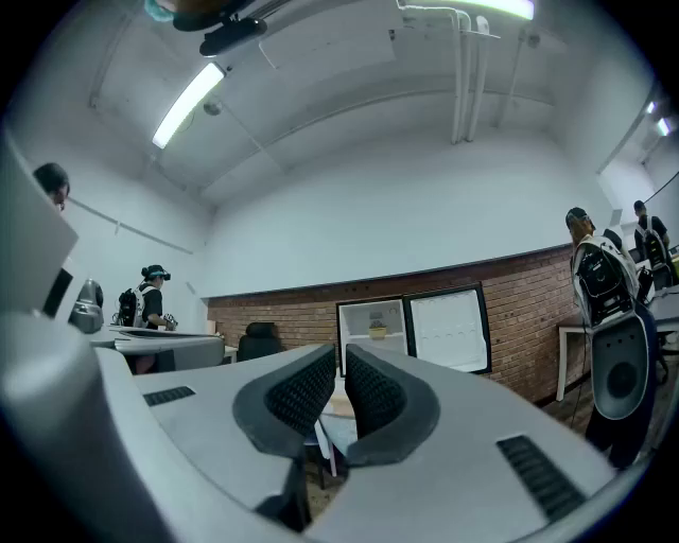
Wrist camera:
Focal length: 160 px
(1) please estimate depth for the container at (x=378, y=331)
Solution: 94.3 cm
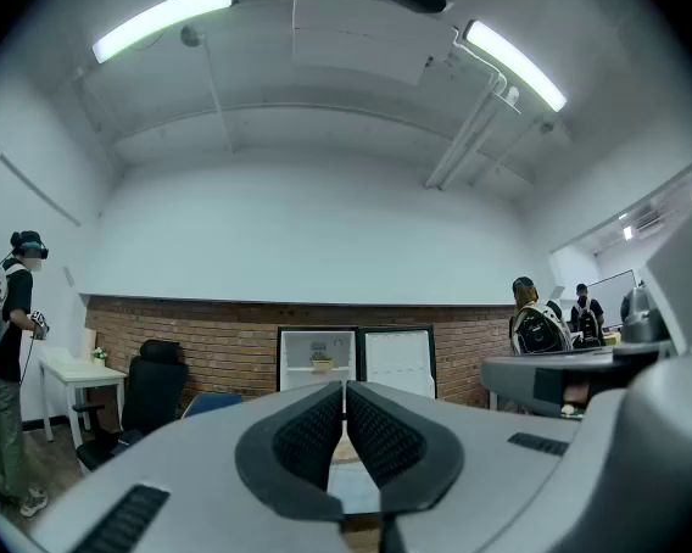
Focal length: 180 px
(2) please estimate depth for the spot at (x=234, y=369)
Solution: 114.1 cm
